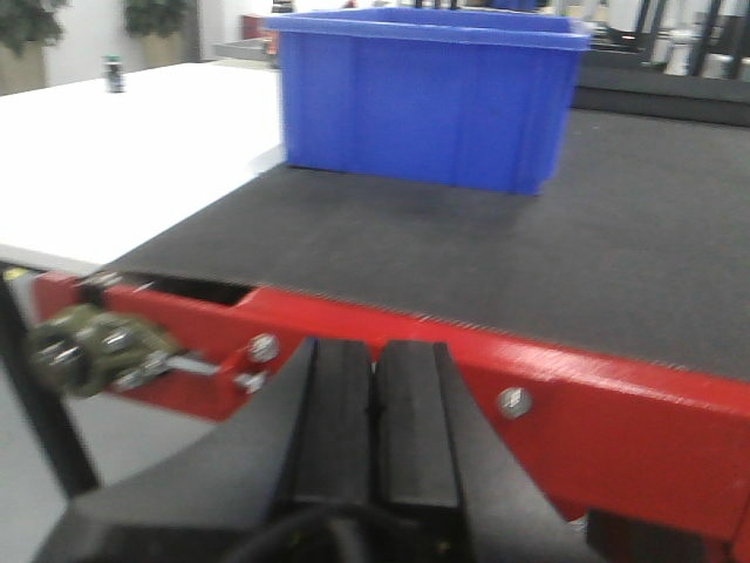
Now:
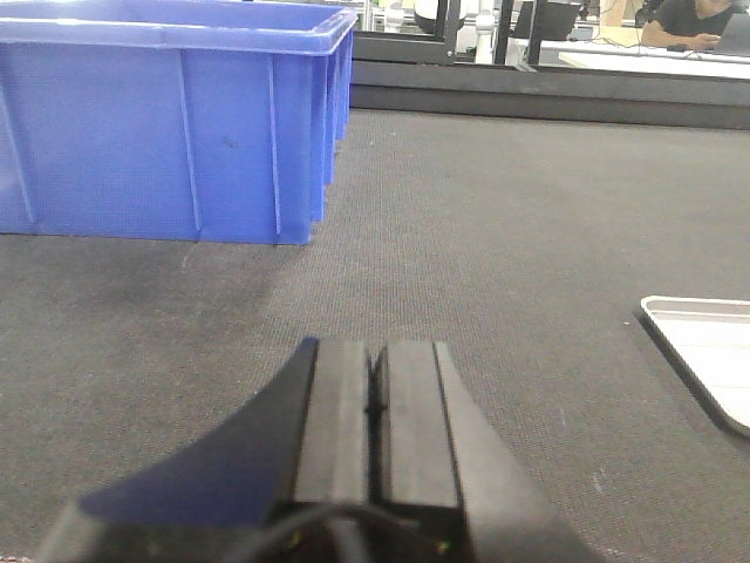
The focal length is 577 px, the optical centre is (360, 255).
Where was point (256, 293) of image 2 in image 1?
[507, 219]
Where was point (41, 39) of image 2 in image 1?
[388, 37]
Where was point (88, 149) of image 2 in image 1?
[397, 114]
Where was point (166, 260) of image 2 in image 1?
[440, 194]
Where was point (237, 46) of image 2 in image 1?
[517, 45]
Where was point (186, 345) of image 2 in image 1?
[470, 239]
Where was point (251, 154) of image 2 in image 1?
[509, 123]
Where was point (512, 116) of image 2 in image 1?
[712, 121]
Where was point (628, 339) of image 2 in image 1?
out of view
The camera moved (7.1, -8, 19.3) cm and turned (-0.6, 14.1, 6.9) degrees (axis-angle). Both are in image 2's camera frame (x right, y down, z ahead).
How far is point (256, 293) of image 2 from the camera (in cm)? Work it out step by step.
Match in image 1: (507, 219)
Lens distortion: small
Corrected for the turn = (507, 219) rotated by (0.6, -14.1, -6.9) degrees = (357, 206)
Disparity in x = 357 - 256 = 101 px
Pixels from centre = 357 - 360 = -3 px
Depth = (focal length · move right - pixels from centre · move ahead) / disparity = (577 · 7.1 - (-3) · 19.3) / 101 = (4096.7 - (-57.9)) / 101 = 4154.6 / 101 = 41.1 cm
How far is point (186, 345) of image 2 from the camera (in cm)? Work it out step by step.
Match in image 1: (470, 239)
Lens distortion: small
Corrected for the turn = (470, 239) rotated by (0.6, -14.1, -6.9) degrees = (324, 229)
Disparity in x = 324 - 186 = 138 px
Pixels from centre = 324 - 360 = -36 px
Depth = (focal length · move right - pixels from centre · move ahead) / disparity = (577 · 7.1 - (-36) · 19.3) / 138 = (4096.7 - (-694.8)) / 138 = 4791.5 / 138 = 34.7 cm
